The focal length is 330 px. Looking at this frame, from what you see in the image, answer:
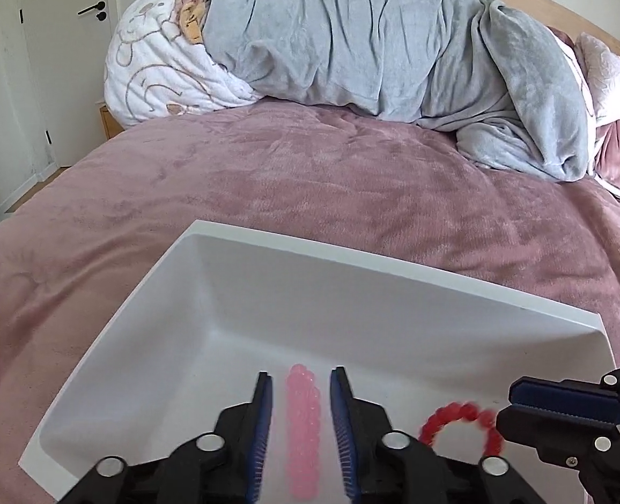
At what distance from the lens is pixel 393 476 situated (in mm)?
62

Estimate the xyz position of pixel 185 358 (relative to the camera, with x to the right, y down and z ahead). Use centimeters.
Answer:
(-9.1, 7.7, 22.0)

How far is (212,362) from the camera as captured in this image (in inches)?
9.34

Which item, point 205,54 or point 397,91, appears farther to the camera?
point 397,91

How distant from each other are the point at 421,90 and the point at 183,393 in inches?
26.92

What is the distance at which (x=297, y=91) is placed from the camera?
65.6cm

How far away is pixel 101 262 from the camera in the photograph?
0.290 metres

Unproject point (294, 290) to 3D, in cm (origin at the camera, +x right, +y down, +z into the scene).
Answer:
(-1.0, 2.4, 20.8)

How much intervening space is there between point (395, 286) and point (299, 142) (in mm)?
416

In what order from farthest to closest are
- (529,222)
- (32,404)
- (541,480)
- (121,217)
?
(529,222), (121,217), (32,404), (541,480)

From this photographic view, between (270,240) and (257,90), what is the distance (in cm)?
61.0

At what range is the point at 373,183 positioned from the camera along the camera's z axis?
17.76 inches

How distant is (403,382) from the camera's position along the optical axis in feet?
0.741

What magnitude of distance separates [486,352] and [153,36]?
752 mm

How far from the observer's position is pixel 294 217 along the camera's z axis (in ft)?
1.243

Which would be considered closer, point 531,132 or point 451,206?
point 451,206

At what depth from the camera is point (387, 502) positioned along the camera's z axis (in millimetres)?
58

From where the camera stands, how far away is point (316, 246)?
195mm

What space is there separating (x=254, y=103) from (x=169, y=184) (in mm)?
396

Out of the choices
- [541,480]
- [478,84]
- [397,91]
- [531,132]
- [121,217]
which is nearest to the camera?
[541,480]

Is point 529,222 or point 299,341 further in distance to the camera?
point 529,222

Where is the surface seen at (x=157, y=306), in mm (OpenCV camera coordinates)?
(-90, 31, 179)

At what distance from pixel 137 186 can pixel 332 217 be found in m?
0.261
